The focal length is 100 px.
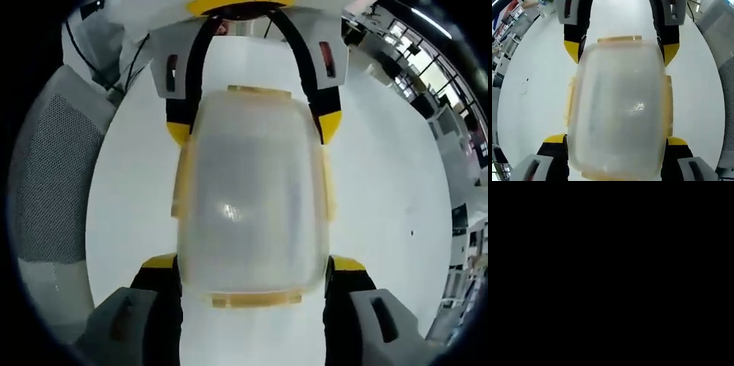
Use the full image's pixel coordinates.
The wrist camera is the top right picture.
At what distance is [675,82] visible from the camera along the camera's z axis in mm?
157

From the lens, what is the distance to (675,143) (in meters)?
0.07

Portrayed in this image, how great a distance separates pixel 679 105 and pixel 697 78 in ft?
0.25

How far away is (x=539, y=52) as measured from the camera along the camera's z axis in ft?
1.01

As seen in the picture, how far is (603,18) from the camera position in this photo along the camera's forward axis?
263mm

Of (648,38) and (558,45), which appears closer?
(648,38)

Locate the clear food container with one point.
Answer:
(617, 110)

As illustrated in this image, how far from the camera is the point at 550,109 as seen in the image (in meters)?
0.20

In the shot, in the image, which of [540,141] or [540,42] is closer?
[540,141]

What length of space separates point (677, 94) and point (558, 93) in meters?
0.25

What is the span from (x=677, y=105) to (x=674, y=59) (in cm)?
9.4

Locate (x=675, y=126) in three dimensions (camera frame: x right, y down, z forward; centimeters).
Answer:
(10.6, 6.2, 13.6)

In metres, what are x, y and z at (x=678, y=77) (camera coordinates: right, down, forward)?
(0.124, -0.025, 0.159)

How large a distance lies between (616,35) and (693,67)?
7.70 inches

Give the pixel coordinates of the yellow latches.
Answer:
(619, 38)

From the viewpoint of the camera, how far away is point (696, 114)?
13.0 cm

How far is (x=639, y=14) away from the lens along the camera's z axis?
0.24 metres

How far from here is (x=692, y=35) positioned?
0.580 feet

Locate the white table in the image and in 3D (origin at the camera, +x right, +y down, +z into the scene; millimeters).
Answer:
(534, 101), at (-242, 33, 231)

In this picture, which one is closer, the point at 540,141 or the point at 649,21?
the point at 540,141
